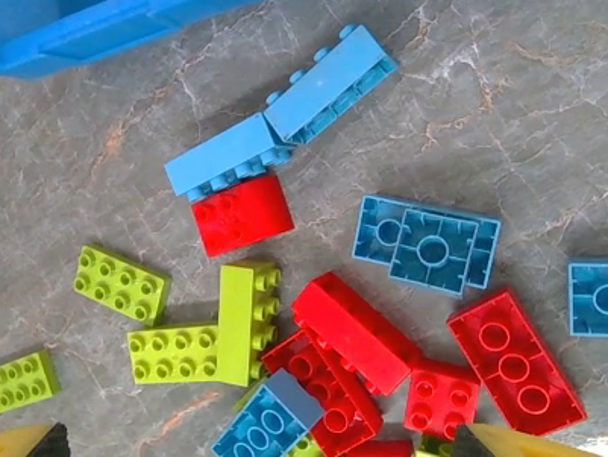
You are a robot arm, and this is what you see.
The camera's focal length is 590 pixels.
the spot at (592, 252) depth estimate (mm): 281
the spot at (140, 14) depth estimate (mm): 289
the spot at (440, 416) depth estimate (mm): 291
the spot at (247, 132) depth estimate (mm): 299
the spot at (73, 91) depth estimate (mm): 372
